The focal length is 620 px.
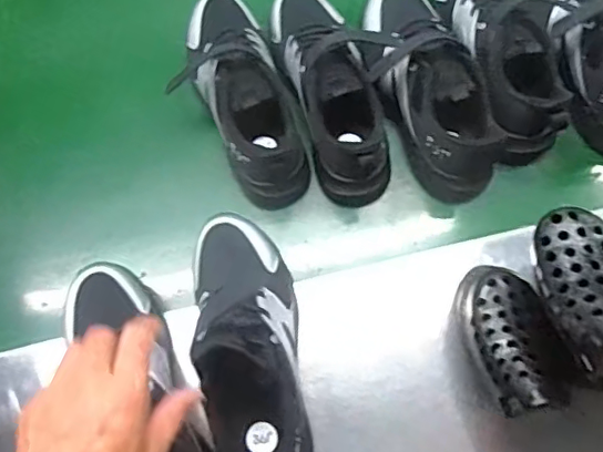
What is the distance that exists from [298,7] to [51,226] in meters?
0.38

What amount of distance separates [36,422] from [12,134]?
429 millimetres

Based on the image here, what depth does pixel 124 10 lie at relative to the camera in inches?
29.79

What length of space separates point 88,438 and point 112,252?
1.346 ft

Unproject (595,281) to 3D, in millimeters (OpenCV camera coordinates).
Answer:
(219, 39, 476)

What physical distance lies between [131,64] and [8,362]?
37.1cm

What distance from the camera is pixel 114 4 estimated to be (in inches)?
29.75

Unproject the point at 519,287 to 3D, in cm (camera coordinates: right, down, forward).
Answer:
(18.9, 5.1, 55.5)

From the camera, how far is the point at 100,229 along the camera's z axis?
74.6 centimetres

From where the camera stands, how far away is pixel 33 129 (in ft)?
2.33

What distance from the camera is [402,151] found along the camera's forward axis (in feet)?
2.32

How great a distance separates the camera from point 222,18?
0.68 metres

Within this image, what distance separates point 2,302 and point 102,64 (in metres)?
0.30

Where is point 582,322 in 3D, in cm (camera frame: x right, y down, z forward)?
(20.0, 6.7, 45.8)

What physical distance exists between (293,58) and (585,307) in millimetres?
378

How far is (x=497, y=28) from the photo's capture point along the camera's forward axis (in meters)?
0.64

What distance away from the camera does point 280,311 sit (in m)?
0.58

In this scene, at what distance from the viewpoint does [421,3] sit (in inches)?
27.71
